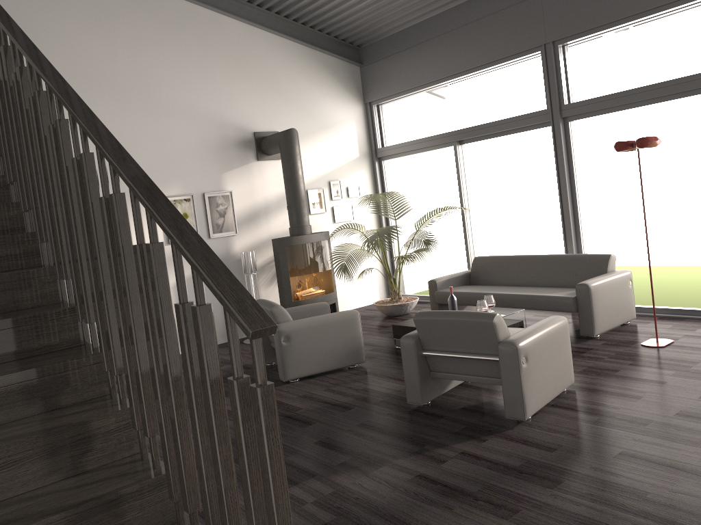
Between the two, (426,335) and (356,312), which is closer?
(426,335)

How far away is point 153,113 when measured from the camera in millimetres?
7285

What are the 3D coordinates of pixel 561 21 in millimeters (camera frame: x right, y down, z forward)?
(2307, -2387, 6647)

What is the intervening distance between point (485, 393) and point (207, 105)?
5.12 meters

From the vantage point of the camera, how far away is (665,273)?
880 centimetres

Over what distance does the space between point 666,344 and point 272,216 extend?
500 centimetres

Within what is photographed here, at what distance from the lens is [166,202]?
69.6 inches

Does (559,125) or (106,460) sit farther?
(559,125)

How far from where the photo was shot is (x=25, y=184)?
309cm

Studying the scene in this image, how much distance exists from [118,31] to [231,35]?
1.48 metres

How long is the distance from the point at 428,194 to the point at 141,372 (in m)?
8.43

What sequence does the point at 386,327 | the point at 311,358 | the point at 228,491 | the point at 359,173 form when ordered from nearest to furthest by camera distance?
the point at 228,491
the point at 311,358
the point at 386,327
the point at 359,173

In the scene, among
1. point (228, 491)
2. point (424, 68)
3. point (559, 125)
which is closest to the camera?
point (228, 491)

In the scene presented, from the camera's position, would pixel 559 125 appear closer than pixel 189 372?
No

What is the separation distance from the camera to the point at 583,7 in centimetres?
643

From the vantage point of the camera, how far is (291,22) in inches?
334

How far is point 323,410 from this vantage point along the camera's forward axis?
4634mm

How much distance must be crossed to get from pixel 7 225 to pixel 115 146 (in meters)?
1.61

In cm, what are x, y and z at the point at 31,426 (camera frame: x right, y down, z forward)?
(-112, 66, 214)

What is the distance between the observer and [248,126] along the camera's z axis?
8.08 metres

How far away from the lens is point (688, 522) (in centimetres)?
259

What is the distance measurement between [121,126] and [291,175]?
2.09 metres

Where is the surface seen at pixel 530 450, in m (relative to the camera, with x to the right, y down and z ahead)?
(1.03, 1.22, 3.49)
